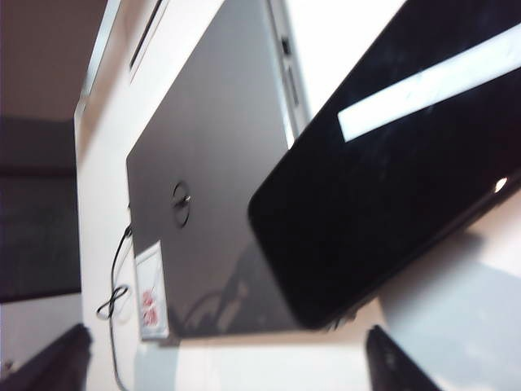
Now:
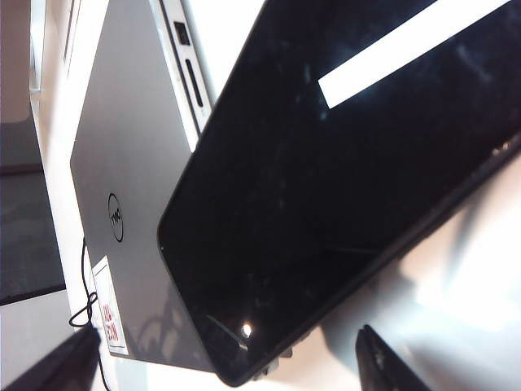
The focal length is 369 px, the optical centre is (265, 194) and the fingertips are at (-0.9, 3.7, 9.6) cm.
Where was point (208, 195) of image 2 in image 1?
[310, 169]
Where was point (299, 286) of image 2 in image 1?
[389, 241]
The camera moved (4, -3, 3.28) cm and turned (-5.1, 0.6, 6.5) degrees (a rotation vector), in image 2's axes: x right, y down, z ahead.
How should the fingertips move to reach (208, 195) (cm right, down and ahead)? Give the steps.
Match in image 1: (310, 169)
Lens distortion: small
Without the rotation = (310, 169) rotated by (5.1, -0.6, -6.5) degrees = (302, 131)
Disparity in x = 302 − 208 = 94 px
Pixels from centre = 302 − 265 = 37 px
Depth = (focal length × move right − pixels from centre × move ahead) / disparity = (369 × 4 − 37 × 3.28) / 94 = (1476 − 121.36) / 94 = 1354.64 / 94 = 14.4 cm
Right of the camera = (x − centre x) × depth / focal length = (208 − 265) × 14.4 / 369 = -2.2 cm
Down from the camera = (y − centre y) × depth / focal length = (195 − 194) × 14.4 / 369 = 0.0 cm
Offset = (right, down, depth) − fingertips = (-2.2, 0.0, 14.4) − (-0.9, 3.7, 9.6) = (-1.3, -3.7, 4.8) cm
Between the fingers? no
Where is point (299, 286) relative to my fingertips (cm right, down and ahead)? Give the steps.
Match in image 1: (389, 241)
Lens distortion: small
Without the rotation = (389, 241) rotated by (5.1, -0.6, -6.5) degrees = (387, 194)
Disparity in y = 194 − 286 = -92 px
Pixels from centre = 194 − 194 = 0 px
Depth = (focal length × move down − pixels from centre × move ahead) / disparity = (369 × (-3) − 0 × 3.28) / (-92) = (-1107 − 0) / (-92) = -1107 / (-92) = 12.0 cm
Right of the camera = (x − centre x) × depth / focal length = (299 − 265) × 12.0 / 369 = 1.1 cm
Down from the camera = (y − centre y) × depth / focal length = (286 − 194) × 12.0 / 369 = 3.0 cm
Offset = (right, down, depth) − fingertips = (1.1, 3.0, 12.0) − (-0.9, 3.7, 9.6) = (2.0, -0.7, 2.4) cm
Between the fingers? no
